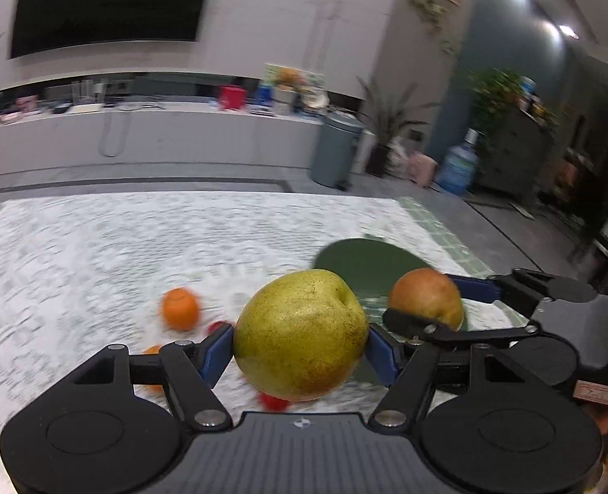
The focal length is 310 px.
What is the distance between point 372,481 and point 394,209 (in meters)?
0.718

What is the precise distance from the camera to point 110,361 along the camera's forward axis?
0.258 ft

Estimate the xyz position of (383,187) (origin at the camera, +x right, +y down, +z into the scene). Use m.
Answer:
(0.541, -0.412, 2.033)

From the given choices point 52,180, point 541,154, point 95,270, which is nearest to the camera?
point 95,270

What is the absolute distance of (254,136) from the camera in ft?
5.518

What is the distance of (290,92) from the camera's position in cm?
171.4

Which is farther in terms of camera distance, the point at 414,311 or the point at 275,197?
the point at 275,197

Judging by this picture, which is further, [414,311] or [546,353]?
[414,311]

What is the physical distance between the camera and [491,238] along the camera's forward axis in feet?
6.186

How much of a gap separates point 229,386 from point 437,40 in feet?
8.541

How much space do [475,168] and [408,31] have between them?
137.3 cm

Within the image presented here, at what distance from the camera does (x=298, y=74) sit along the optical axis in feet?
5.661

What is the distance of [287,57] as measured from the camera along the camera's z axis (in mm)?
1671

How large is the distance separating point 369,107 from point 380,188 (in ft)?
2.022

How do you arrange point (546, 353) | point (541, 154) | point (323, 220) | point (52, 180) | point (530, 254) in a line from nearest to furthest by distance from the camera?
point (546, 353), point (323, 220), point (52, 180), point (530, 254), point (541, 154)

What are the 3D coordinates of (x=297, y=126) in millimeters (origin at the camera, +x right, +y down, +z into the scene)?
(-39, -715, 1730)

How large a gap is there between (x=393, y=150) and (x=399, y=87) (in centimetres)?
50.8

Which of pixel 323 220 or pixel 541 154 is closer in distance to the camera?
pixel 323 220

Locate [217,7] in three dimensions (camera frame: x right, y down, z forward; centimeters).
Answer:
(-48.6, -137.8, 130.9)

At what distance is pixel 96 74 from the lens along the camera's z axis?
127.8 centimetres

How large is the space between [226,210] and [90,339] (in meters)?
0.331

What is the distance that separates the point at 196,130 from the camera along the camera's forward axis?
1.530 meters

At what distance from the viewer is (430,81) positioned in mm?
2049
